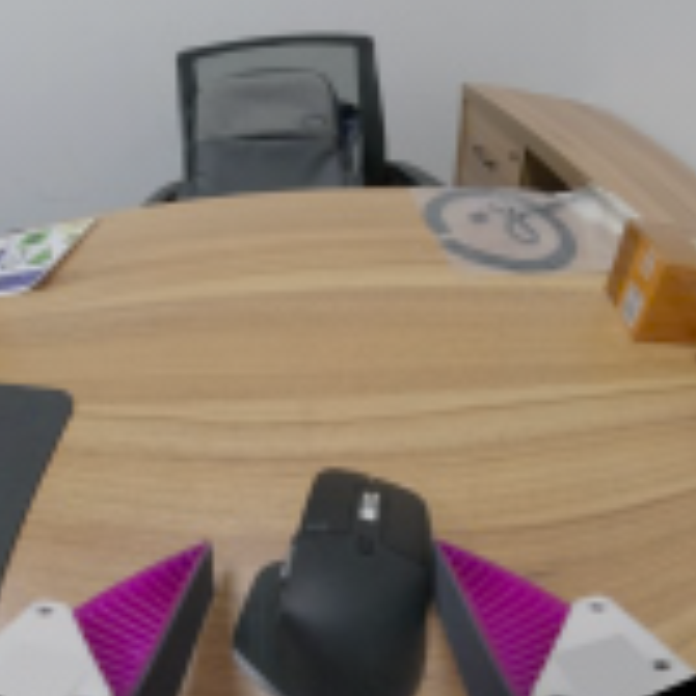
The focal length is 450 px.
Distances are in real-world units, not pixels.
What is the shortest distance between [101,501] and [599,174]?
0.743m

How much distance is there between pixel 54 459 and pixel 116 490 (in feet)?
0.180

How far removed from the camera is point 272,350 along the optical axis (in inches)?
11.83

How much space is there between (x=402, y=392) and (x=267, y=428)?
8.4cm

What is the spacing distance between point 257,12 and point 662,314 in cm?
146.3

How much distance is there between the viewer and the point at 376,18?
3.910ft

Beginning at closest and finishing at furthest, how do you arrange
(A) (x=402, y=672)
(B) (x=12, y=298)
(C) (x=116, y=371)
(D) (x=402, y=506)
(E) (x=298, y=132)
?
(A) (x=402, y=672) → (D) (x=402, y=506) → (C) (x=116, y=371) → (B) (x=12, y=298) → (E) (x=298, y=132)

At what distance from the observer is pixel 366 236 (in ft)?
1.347

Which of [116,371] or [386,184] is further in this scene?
[386,184]

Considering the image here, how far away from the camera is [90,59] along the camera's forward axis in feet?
3.764

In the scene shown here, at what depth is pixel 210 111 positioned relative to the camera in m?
0.737

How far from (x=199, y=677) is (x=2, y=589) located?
0.127 meters

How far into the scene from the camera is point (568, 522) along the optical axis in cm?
21.0

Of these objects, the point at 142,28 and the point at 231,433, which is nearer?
the point at 231,433

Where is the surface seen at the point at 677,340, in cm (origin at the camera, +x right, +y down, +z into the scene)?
(28.2, -1.3, 31.1)

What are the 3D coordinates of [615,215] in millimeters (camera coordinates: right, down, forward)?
(324, -165, 463)

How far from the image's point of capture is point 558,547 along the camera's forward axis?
199 millimetres

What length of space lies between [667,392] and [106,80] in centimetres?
173.2

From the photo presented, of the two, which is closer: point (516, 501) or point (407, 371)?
point (516, 501)

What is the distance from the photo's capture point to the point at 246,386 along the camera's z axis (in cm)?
27.7

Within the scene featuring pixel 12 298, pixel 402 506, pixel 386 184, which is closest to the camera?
pixel 402 506

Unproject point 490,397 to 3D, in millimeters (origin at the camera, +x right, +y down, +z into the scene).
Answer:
(89, 29, 272)

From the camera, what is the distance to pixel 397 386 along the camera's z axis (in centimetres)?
27.8
